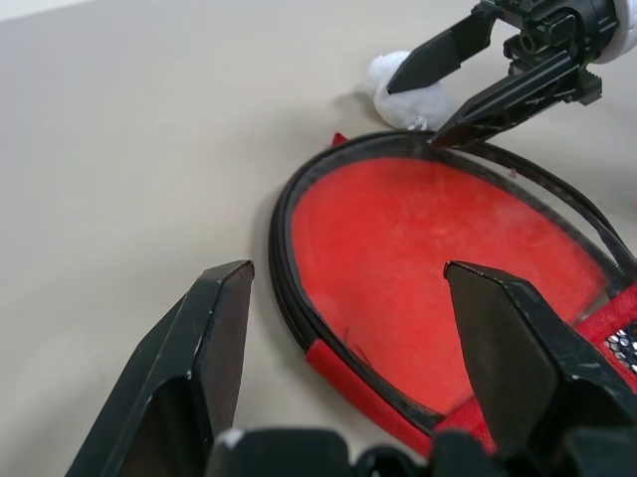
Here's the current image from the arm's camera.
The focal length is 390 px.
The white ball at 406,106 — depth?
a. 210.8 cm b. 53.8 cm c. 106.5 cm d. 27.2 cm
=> d
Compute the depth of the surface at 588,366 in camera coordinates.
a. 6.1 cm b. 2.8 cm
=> a
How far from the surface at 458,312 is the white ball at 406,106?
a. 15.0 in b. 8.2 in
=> b
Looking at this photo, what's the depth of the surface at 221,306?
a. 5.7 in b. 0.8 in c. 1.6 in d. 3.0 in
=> d
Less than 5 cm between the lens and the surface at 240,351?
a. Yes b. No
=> b
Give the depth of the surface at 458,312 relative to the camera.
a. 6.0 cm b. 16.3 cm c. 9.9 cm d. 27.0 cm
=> c
